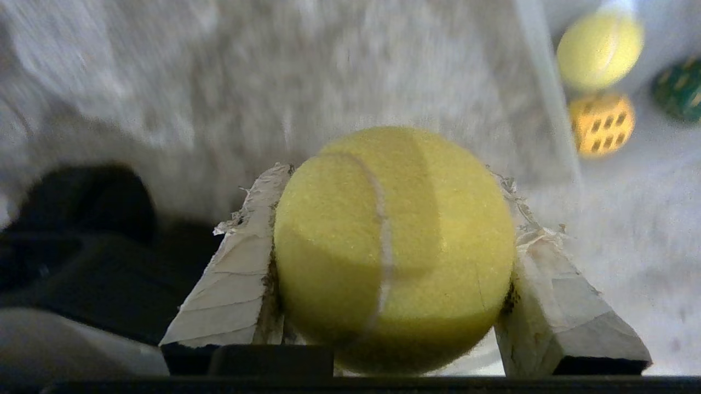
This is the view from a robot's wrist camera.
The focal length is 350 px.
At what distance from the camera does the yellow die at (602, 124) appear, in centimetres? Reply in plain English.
The depth is 34.4 cm.

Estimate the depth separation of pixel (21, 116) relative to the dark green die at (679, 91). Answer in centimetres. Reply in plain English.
Roughly 7.8 cm.

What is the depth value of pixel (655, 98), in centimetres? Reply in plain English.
Approximately 37.1 cm.

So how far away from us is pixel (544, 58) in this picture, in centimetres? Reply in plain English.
Approximately 36.0 cm.

